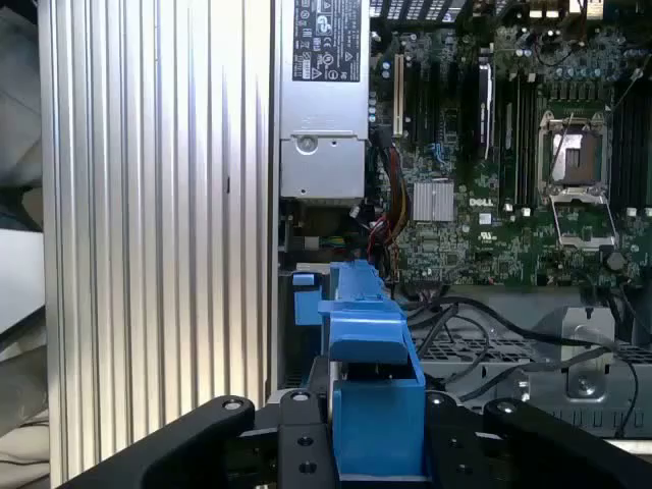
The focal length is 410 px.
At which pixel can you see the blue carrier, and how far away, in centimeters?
(372, 402), 9.8 centimeters

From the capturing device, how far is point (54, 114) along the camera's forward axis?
473 mm

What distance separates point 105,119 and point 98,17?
11.7 cm

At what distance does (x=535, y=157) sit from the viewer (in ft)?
1.43

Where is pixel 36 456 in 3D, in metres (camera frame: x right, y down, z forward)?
(-0.434, 0.311, 0.599)

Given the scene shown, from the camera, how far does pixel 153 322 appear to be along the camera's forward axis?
48.2 cm

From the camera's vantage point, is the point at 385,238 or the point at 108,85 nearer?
the point at 385,238

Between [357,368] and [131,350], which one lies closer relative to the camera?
[357,368]

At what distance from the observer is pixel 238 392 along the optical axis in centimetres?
48.5

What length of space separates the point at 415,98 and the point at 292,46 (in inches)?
7.24

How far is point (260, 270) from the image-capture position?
48.3 centimetres

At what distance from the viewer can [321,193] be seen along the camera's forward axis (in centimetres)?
30.2

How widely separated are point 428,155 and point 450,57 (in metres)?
0.11

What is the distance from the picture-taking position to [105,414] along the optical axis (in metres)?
0.48

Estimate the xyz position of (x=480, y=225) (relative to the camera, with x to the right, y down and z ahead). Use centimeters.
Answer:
(17.2, -2.7, 44.6)

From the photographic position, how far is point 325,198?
0.31m

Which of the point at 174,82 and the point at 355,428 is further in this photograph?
the point at 174,82

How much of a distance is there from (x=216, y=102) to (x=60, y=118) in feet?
0.61
